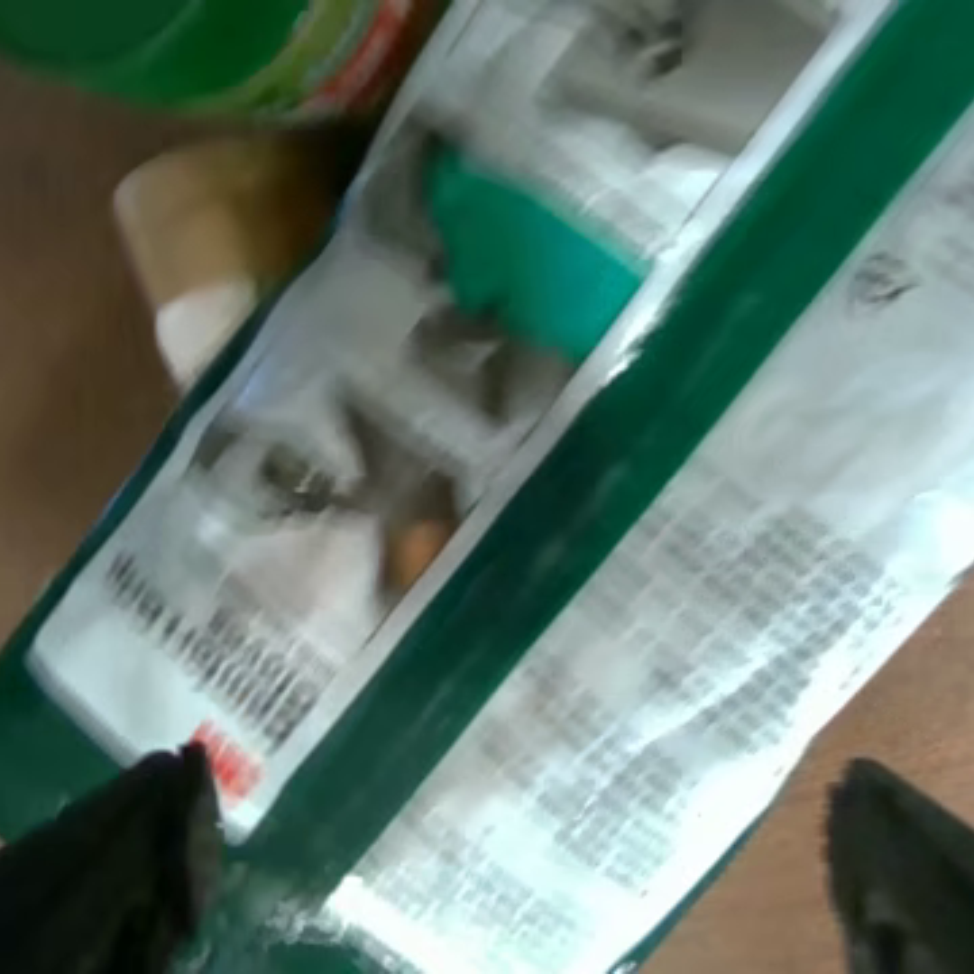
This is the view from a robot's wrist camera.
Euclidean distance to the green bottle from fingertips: 121 millimeters
